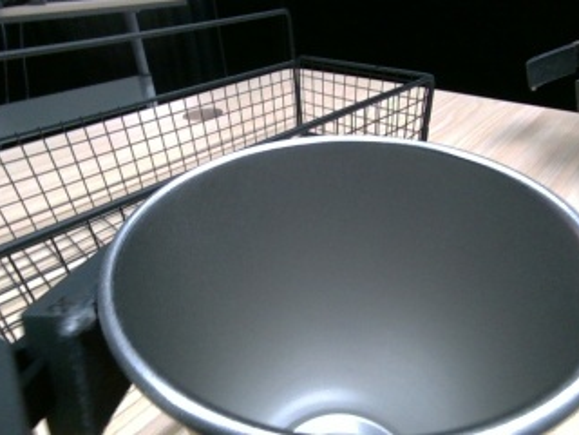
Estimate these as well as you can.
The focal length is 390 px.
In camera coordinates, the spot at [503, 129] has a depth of 16 inches.
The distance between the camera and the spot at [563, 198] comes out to 11 inches.
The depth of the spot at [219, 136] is 16 inches.
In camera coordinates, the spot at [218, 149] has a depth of 16 inches.
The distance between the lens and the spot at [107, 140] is 17 inches.
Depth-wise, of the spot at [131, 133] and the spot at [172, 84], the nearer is the spot at [131, 133].
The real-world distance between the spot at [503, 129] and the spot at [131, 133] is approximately 16 inches.
